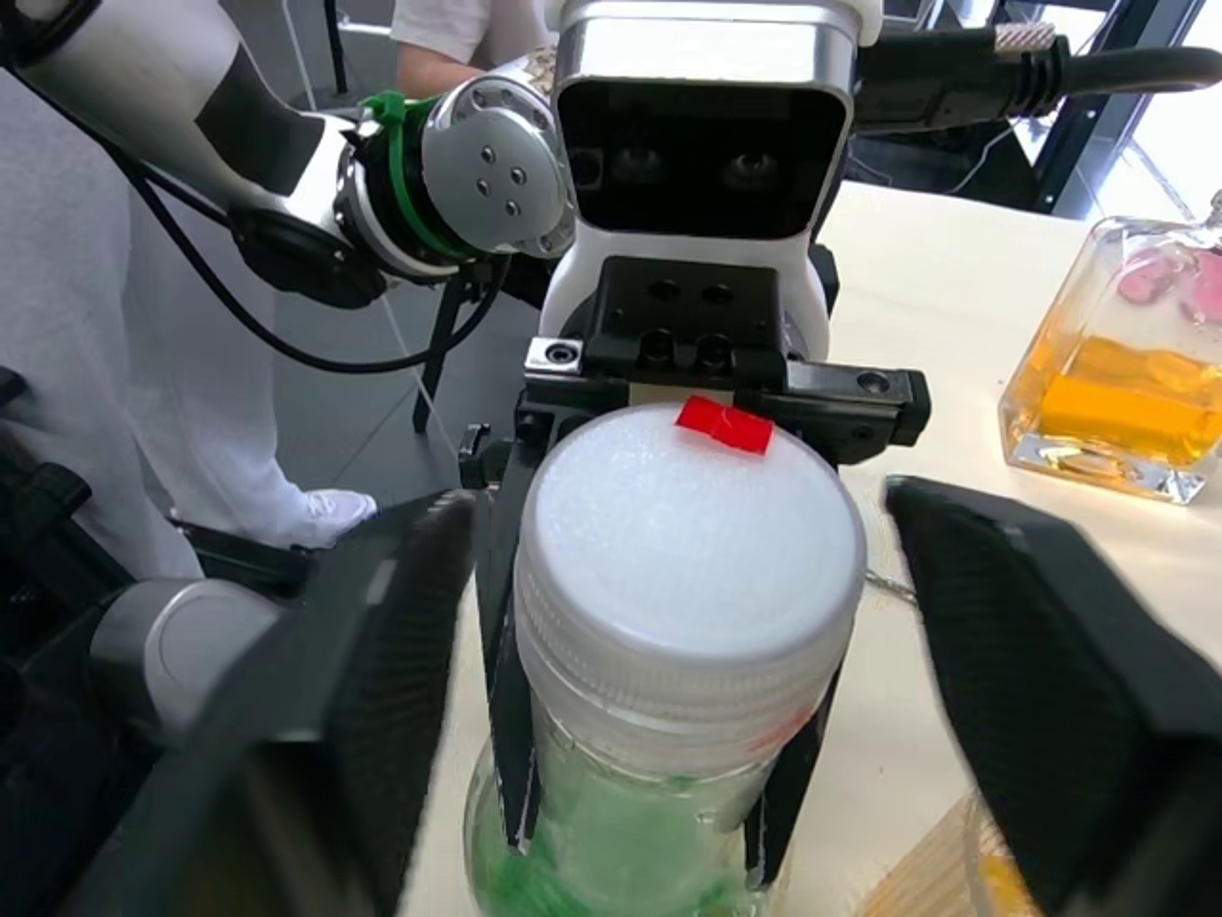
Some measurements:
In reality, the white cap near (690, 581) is 3.8 centimetres wide.
